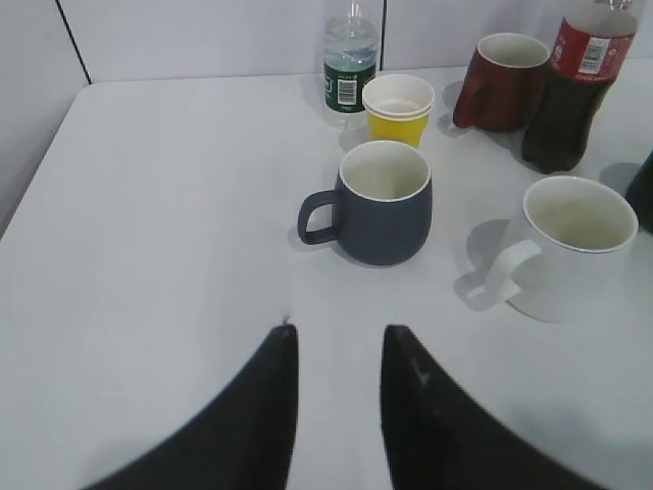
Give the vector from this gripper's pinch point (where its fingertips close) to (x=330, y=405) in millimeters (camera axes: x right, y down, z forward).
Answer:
(0, 92, 242)

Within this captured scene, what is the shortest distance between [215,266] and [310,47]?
35.0 cm

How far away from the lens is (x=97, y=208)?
1.666ft

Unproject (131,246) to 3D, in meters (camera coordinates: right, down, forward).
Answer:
(-0.183, 0.017, 0.472)

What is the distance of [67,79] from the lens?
25.39 inches

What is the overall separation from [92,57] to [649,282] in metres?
0.677

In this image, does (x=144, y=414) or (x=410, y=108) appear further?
(x=410, y=108)

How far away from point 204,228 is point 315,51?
0.310 metres

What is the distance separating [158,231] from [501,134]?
39.2 cm

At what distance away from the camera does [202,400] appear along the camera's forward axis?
36.7 cm

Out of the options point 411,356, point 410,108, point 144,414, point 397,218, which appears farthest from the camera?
point 410,108

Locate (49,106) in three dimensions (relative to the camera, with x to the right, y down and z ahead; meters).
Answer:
(-0.340, -0.149, 0.621)

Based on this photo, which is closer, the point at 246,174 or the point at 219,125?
the point at 246,174

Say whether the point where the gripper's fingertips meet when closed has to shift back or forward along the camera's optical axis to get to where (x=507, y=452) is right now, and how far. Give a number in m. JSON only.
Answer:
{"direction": "back", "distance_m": 0.050}

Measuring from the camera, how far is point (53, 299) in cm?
43.2

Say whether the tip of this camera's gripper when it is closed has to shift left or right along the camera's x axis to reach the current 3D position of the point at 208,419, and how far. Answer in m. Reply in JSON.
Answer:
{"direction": "left", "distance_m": 0.021}

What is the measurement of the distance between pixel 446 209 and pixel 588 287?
6.18 inches

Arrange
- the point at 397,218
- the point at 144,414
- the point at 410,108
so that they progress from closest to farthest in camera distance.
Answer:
1. the point at 144,414
2. the point at 397,218
3. the point at 410,108

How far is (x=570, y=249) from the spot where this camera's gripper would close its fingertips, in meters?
0.287

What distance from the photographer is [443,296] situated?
0.425 meters

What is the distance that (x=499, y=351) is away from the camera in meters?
0.389

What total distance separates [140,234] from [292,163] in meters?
0.174

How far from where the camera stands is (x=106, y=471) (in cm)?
33.5

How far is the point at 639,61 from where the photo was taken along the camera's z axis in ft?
2.244

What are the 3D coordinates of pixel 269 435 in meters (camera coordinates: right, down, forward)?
(-0.009, 0.033, 0.081)

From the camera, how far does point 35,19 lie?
580mm

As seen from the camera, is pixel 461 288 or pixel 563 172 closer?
pixel 461 288
